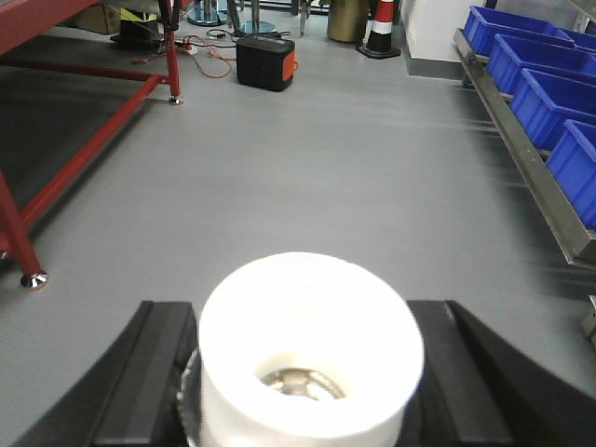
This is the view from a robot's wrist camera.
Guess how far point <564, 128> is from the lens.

1638 mm

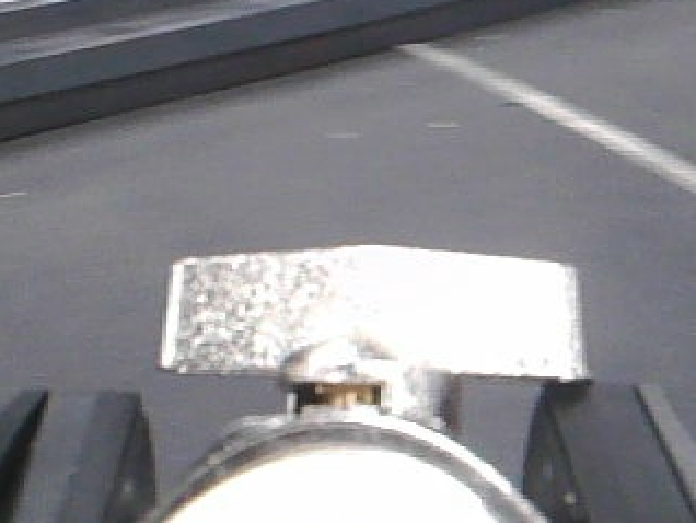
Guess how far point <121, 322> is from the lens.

732 mm

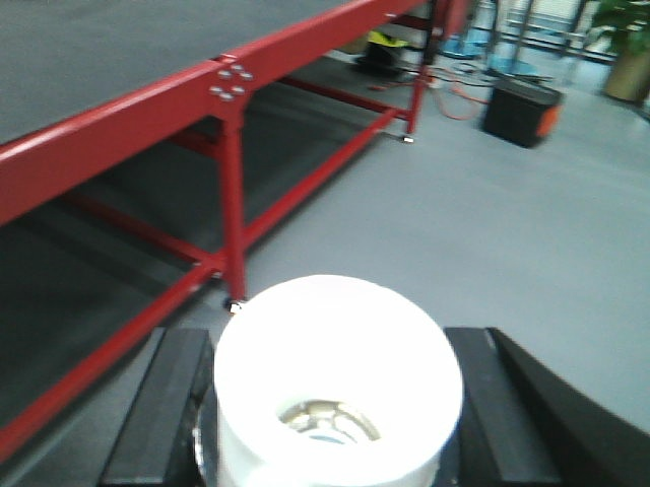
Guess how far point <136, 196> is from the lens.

1957 mm

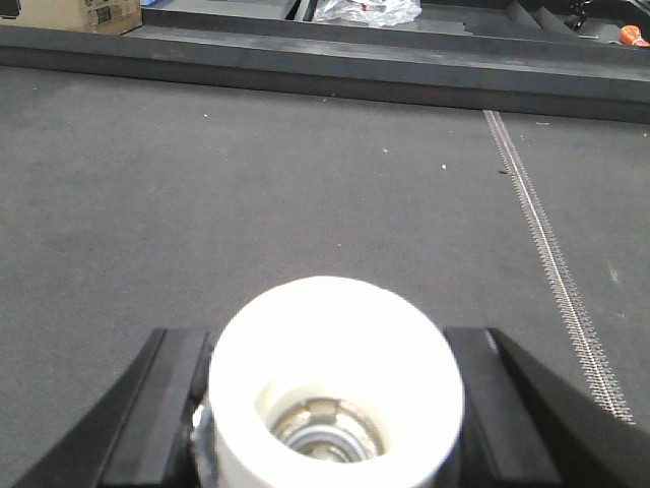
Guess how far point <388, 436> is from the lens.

97 mm

